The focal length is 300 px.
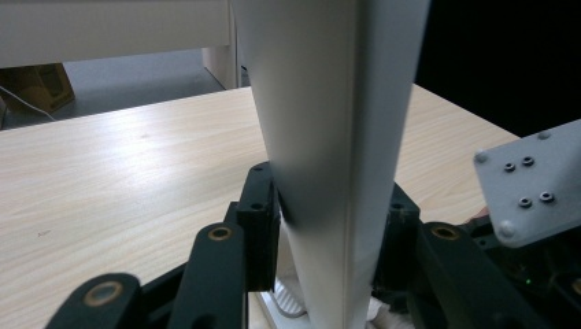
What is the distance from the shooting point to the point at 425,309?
0.07 metres

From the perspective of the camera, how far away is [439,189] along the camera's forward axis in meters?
0.35

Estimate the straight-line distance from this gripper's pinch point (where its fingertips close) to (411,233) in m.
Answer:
0.04

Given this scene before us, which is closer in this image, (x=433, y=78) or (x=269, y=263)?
(x=269, y=263)

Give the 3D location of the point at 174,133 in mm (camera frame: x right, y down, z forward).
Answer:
(-156, -42, 400)

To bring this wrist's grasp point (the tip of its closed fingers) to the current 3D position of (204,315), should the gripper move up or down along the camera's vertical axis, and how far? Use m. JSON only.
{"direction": "down", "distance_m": 0.018}

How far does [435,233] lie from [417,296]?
17mm

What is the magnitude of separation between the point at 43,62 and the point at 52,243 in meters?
1.43

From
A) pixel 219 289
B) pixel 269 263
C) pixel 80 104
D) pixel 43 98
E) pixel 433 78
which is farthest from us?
pixel 80 104

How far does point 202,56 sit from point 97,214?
2.06 metres

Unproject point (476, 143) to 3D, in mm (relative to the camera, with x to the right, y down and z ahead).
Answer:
(276, -32, 439)

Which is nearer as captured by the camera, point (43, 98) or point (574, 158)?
point (574, 158)

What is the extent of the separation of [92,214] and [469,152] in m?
0.47

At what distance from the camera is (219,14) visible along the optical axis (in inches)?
59.17

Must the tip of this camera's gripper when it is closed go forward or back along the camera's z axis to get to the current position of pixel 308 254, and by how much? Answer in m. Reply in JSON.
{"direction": "back", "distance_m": 0.021}

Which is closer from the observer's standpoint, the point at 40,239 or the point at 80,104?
the point at 40,239

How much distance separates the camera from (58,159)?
1.120 ft

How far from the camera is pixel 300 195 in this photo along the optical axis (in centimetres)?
7.9

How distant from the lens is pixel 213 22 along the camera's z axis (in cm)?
151.1

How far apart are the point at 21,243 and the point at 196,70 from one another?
6.741 feet

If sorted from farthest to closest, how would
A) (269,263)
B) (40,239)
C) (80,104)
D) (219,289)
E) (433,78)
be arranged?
(80,104), (433,78), (40,239), (269,263), (219,289)

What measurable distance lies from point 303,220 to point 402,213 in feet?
0.09

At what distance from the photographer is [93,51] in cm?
133.8

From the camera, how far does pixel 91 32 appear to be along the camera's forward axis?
1.29 meters

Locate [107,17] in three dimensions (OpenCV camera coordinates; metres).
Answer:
(-0.794, -0.642, 1.280)

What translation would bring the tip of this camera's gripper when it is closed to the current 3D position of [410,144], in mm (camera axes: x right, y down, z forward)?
(162, -36, 310)

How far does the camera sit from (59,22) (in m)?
1.22
